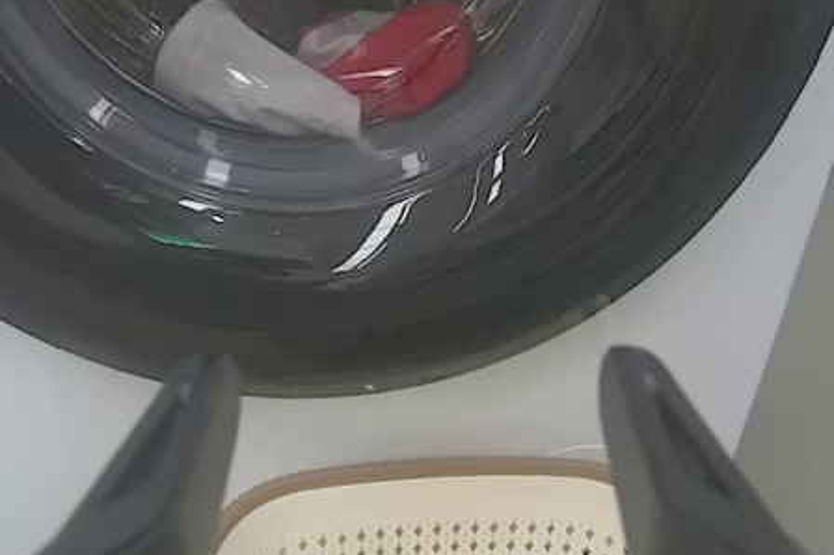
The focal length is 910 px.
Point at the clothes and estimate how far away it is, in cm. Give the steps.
Pixel: (390, 53)
Edge pixels: (326, 75), (473, 44)
Apparent size = sqrt((473 - 326)**2 + (75 - 44)**2) = 150 px
Real size ~ 8.7 cm
Depth = focal length * real size / apparent size = 910 * 8.7 / 150 = 52.8 cm
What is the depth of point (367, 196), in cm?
47.7
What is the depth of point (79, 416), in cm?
53.1
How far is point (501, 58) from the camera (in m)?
0.478
